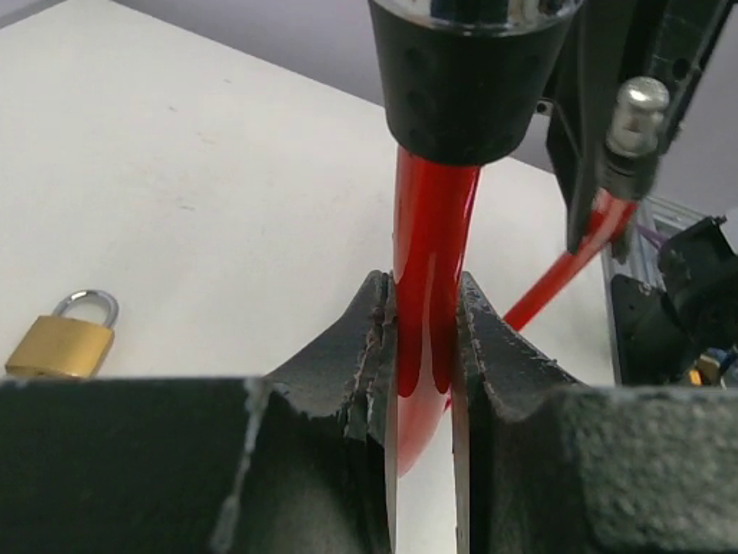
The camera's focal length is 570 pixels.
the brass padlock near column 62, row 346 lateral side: left
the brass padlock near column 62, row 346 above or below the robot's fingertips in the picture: below
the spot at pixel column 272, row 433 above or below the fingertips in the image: below
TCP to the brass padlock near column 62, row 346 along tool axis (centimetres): 7.7
